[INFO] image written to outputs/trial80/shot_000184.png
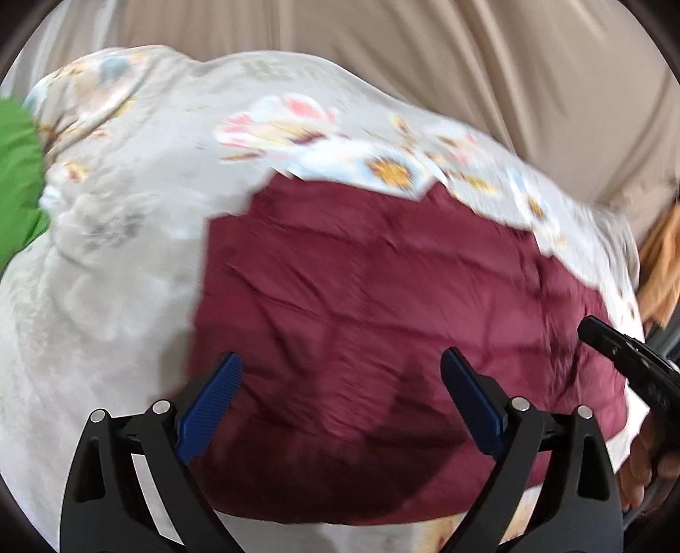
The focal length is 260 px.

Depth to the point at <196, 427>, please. Depth: 6 cm.
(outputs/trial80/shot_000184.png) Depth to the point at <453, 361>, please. It's about 10 cm away.
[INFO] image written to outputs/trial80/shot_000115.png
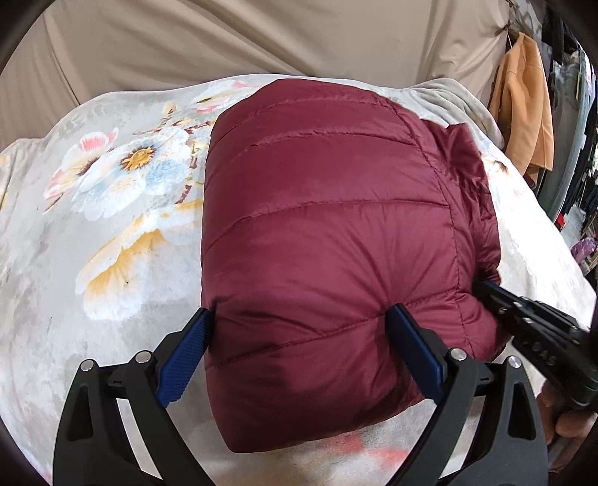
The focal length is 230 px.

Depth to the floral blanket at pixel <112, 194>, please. Depth: 24 cm.
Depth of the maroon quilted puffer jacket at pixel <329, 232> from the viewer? Close to 11 cm.
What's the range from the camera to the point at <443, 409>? 4 cm or so.
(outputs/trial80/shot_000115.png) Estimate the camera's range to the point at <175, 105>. Depth: 40 cm.
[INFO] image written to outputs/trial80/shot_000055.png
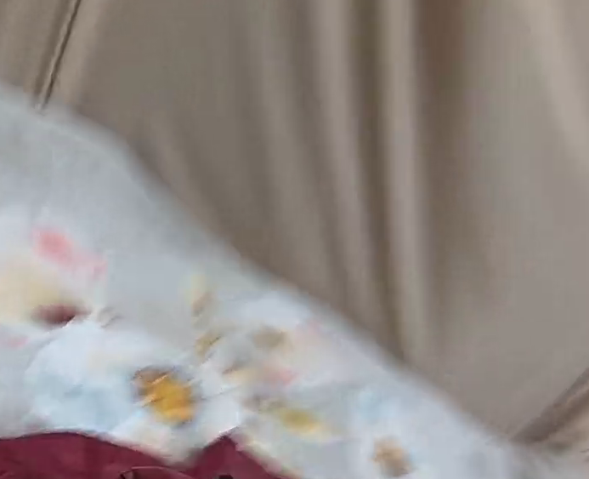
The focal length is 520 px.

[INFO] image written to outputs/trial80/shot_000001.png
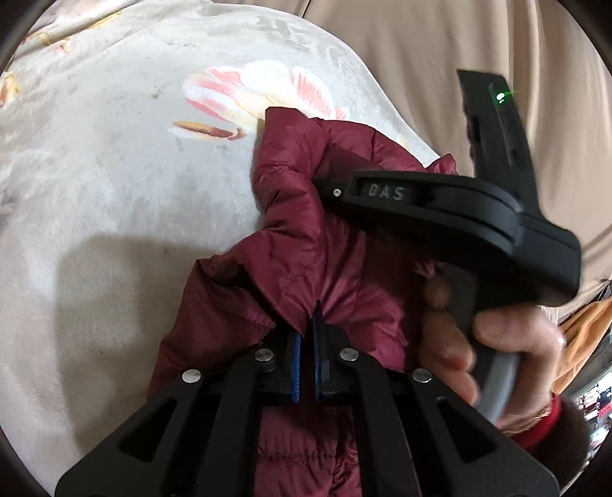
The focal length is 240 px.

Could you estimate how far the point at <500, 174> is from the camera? Roughly 6 cm from the viewpoint.
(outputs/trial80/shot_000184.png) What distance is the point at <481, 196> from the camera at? Around 37 cm.
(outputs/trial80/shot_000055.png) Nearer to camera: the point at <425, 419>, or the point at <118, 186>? The point at <118, 186>.
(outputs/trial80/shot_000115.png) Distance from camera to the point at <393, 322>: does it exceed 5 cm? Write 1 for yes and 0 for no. 1
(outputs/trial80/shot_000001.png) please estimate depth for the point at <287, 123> I'd say 16 cm.
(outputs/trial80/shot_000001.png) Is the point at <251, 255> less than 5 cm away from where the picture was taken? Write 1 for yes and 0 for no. 0
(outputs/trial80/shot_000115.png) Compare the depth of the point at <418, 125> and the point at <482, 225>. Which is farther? I'd go with the point at <418, 125>.
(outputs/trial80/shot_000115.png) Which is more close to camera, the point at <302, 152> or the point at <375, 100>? The point at <302, 152> is closer.
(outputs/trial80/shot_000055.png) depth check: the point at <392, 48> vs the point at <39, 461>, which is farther The more distant is the point at <392, 48>.
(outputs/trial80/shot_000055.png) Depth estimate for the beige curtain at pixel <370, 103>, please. The depth is 60 cm.
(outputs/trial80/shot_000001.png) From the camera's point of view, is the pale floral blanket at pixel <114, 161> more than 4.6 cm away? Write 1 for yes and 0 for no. 1
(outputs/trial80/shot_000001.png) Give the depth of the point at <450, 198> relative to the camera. Depth: 6 cm.
